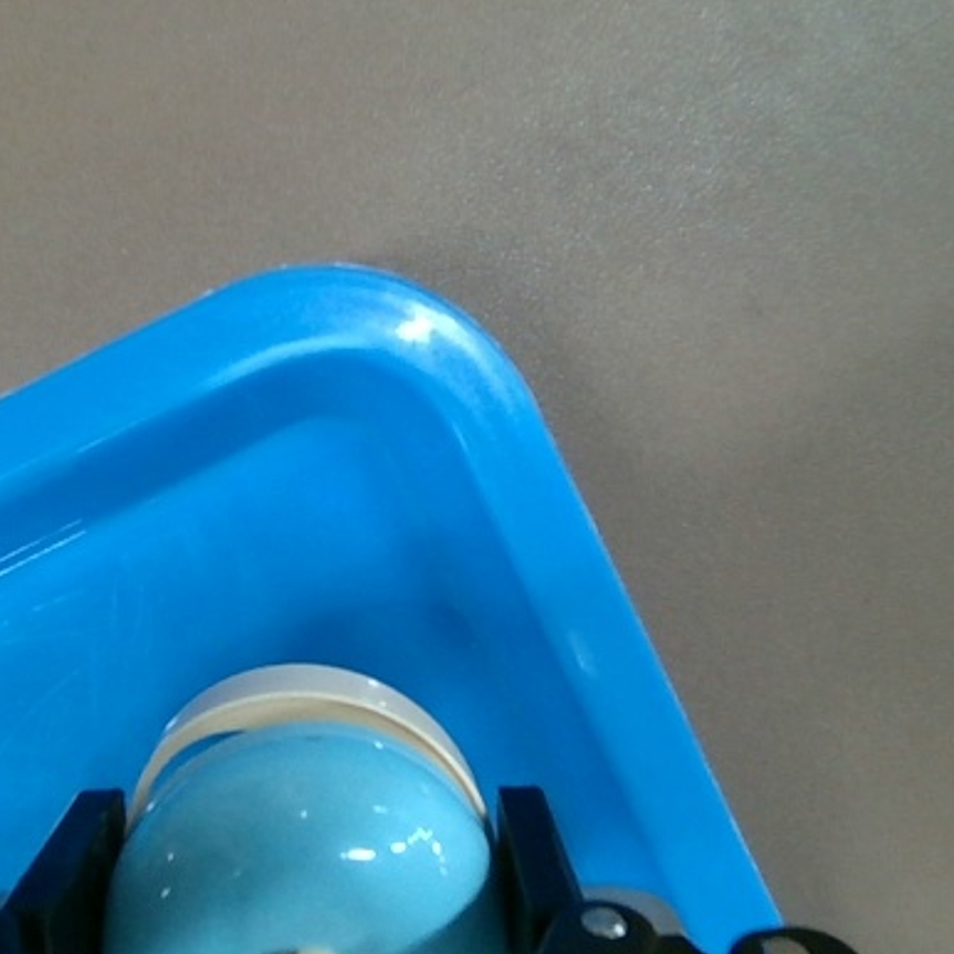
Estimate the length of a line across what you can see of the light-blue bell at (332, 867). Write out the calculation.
Real size ≈ 5.2 cm
Endpoints: (117, 867), (493, 867)
Apparent size = 493 − 117 = 376 px
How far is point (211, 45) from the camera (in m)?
0.179
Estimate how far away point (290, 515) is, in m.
0.181
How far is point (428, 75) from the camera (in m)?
0.180
